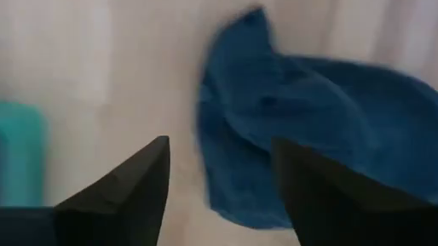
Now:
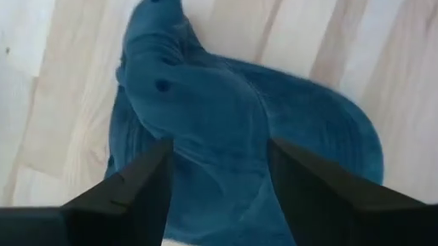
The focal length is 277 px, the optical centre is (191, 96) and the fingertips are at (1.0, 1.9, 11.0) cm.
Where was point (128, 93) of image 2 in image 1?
[228, 112]
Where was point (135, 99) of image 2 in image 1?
[239, 117]
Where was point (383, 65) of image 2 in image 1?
[437, 40]
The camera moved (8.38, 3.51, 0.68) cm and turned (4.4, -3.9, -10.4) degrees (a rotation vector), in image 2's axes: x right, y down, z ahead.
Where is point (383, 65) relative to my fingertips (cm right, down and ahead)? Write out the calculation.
In image 1: (437, 40)
Lens distortion: small
Without the rotation = (437, 40) rotated by (-4.4, 3.9, 10.4) degrees = (476, 108)
Parallax in x = 476 - 383 = 93 px
Pixels from centre = 476 - 191 = 285 px
Depth = (focal length * move right - pixels from centre * move ahead) / parallax = (277 * 8.38 - 285 * 0.68) / 93 = (2321.26 - 193.8) / 93 = 2127.46 / 93 = 22.9 cm
Right of the camera: about 16.1 cm
Down from the camera: about -2.6 cm
From the fingertips = (right, down, depth) - fingertips = (16.1, -2.6, 22.9) - (1.0, 1.9, 11.0) = (15.1, -4.5, 11.9) cm
Between the fingers? no
